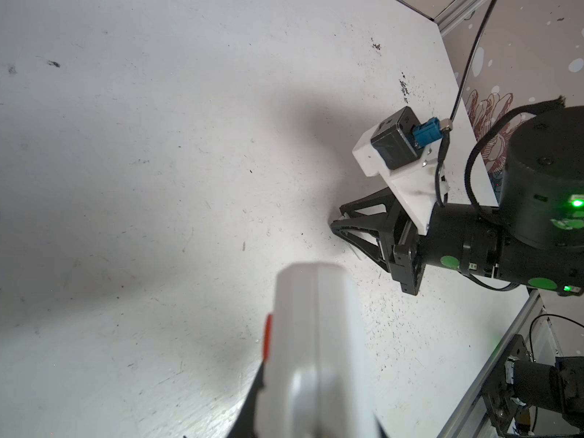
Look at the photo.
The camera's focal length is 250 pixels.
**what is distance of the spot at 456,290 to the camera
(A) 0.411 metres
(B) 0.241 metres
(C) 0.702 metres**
A

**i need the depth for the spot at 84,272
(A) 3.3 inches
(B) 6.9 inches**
B

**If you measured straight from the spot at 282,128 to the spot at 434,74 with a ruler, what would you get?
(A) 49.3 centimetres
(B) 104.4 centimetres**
A

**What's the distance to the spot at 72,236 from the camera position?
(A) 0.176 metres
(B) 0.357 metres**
A

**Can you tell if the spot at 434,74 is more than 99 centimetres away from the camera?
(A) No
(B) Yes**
A

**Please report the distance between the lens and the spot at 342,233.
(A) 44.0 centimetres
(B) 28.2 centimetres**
B

